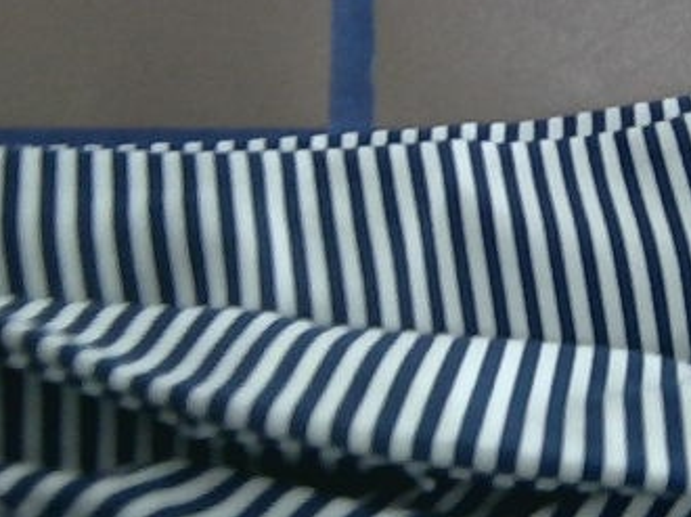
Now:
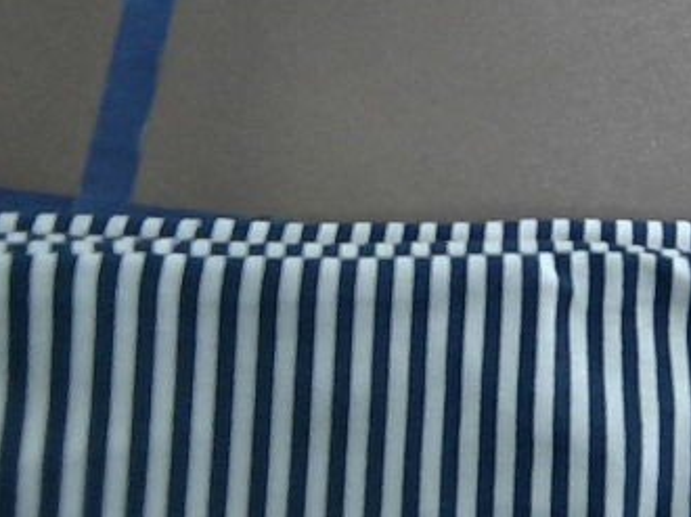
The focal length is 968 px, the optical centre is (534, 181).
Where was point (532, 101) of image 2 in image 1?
[687, 10]
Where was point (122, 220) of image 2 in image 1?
[383, 133]
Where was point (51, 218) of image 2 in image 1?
[324, 137]
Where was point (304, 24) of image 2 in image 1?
out of view
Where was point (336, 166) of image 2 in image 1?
[536, 78]
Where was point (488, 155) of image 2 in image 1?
[660, 57]
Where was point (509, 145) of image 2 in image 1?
[676, 46]
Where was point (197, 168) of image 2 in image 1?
[423, 92]
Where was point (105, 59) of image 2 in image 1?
[328, 14]
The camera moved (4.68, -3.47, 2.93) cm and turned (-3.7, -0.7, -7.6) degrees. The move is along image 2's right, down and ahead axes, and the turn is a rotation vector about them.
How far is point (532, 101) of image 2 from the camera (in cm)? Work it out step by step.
Same point in image 1: (687, 10)
Lens distortion: small
Corrected for the turn = (687, 10) rotated by (3.7, 0.7, 7.6) degrees = (727, -33)
Parallax in x = 727 - 532 = 195 px
Pixels from centre = 727 - 534 = 193 px
Depth = (focal length * move right - pixels from centre * move ahead) / parallax = (968 * 4.68 - 193 * 2.93) / 195 = (4530.24 - 565.49) / 195 = 3964.75 / 195 = 20.3 cm
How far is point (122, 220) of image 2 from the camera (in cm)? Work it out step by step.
Same point in image 1: (383, 133)
Lens distortion: small
Corrected for the turn = (383, 133) rotated by (3.7, 0.7, 7.6) degrees = (406, 51)
Parallax in x = 406 - 122 = 284 px
Pixels from centre = 406 - 534 = -128 px
Depth = (focal length * move right - pixels from centre * move ahead) / parallax = (968 * 4.68 - (-128) * 2.93) / 284 = (4530.24 - (-375.04)) / 284 = 4905.28 / 284 = 17.3 cm
